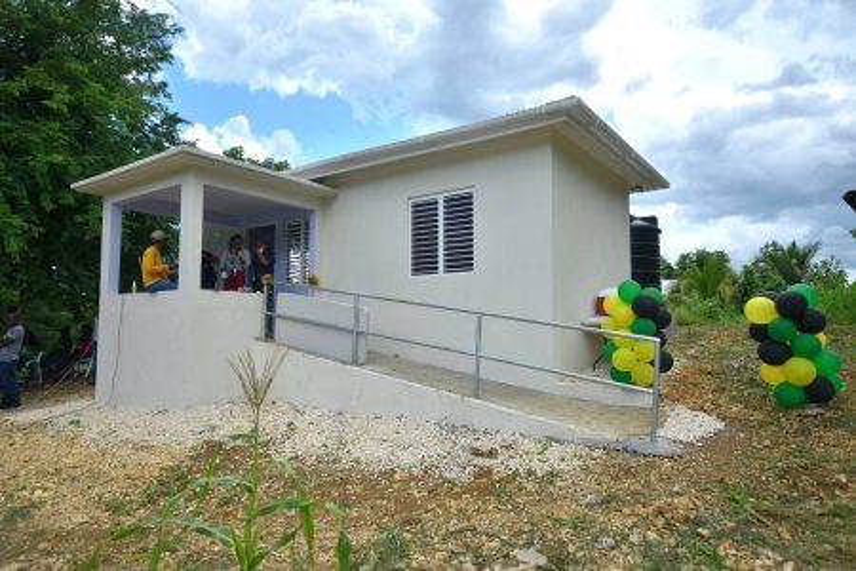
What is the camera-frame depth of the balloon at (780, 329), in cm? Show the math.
Edge pixels: (766, 330), (797, 330)
Physical span across the view: about 34.0 cm
Apparent span = 797 - 766 = 31 px
Focal length: about 660 px
Depth = focal length * physical span / apparent span = 660 * 34.0 / 31 = 723.9 cm
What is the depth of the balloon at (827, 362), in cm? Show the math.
Edge pixels: (827, 348), (827, 377)
Physical span across the view: about 31.6 cm
Apparent span = 377 - 348 = 29 px
Depth = focal length * physical span / apparent span = 660 * 31.6 / 29 = 719.2 cm
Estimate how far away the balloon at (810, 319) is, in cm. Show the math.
Edge pixels: (797, 324), (826, 324)
Physical span across the view: about 32.5 cm
Apparent span = 826 - 797 = 29 px
Depth = focal length * physical span / apparent span = 660 * 32.5 / 29 = 739.7 cm
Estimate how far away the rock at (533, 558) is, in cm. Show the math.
Edge pixels: (513, 554), (547, 559)
Physical span across the view: about 21.0 cm
Apparent span = sqrt((547 - 513)^2 + (559 - 554)^2) = 34 px
Depth = focal length * physical span / apparent span = 660 * 21.0 / 34 = 407.6 cm
